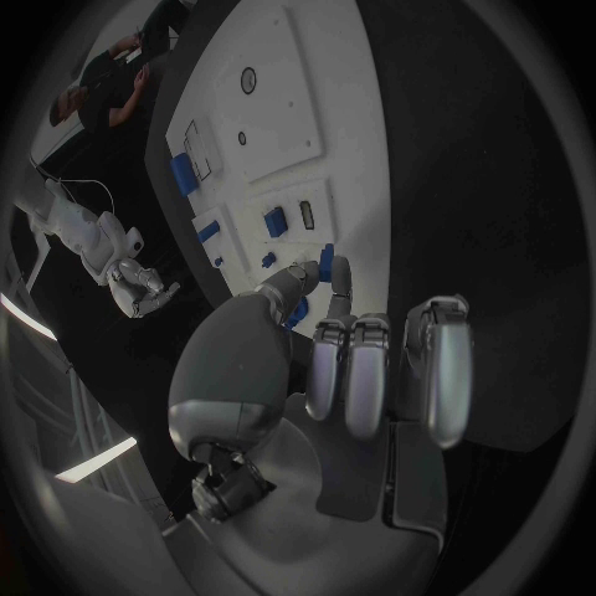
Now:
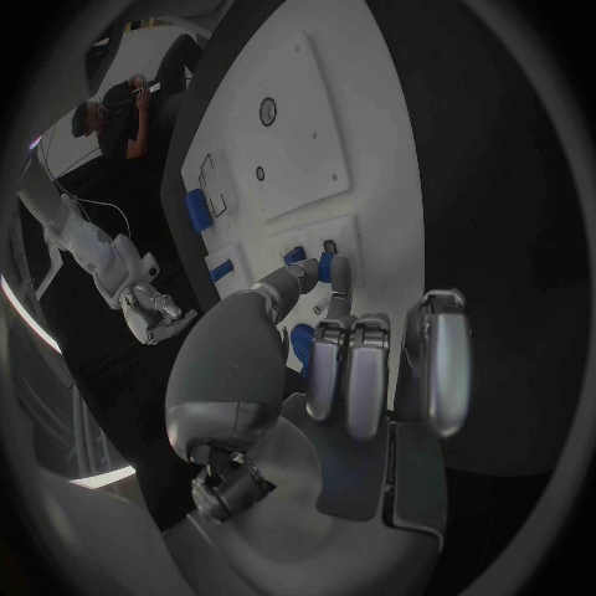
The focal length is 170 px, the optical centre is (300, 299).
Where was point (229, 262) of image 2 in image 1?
[215, 223]
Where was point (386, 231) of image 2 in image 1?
[356, 194]
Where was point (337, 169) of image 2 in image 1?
[310, 136]
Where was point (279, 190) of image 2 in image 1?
[260, 155]
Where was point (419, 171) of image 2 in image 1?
[388, 141]
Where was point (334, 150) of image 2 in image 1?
[308, 119]
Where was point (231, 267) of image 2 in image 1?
[218, 228]
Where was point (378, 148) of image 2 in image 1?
[349, 117]
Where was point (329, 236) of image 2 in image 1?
[305, 197]
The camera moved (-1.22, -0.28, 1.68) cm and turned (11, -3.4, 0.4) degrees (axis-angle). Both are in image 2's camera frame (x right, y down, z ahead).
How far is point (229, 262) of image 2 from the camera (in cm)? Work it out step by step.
Match in image 1: (215, 223)
Lens distortion: too large to triangulate
Depth ~ 26.0 cm
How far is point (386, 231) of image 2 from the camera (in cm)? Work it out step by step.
Match in image 1: (356, 194)
Lens distortion: too large to triangulate
Depth ~ 11.5 cm
